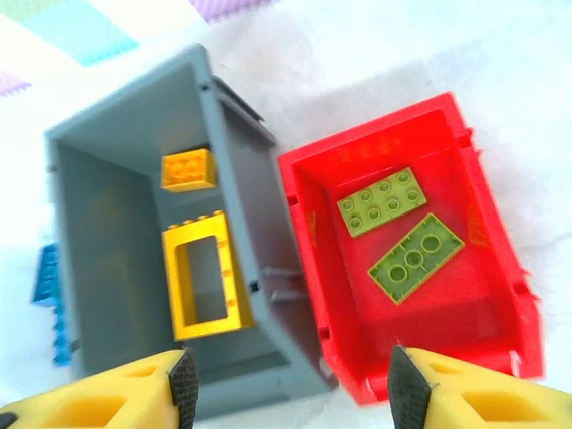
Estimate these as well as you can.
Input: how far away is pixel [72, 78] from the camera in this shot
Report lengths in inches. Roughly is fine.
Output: Somewhere near 19 inches.
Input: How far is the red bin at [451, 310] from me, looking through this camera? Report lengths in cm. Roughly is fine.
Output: Close to 29 centimeters.
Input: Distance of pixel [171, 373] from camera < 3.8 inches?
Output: Yes.
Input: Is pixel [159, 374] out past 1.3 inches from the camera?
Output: Yes.
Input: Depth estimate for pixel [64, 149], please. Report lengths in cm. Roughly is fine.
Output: 31 centimeters, roughly.
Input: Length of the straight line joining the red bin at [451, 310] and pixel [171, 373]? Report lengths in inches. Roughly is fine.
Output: Just about 10 inches.
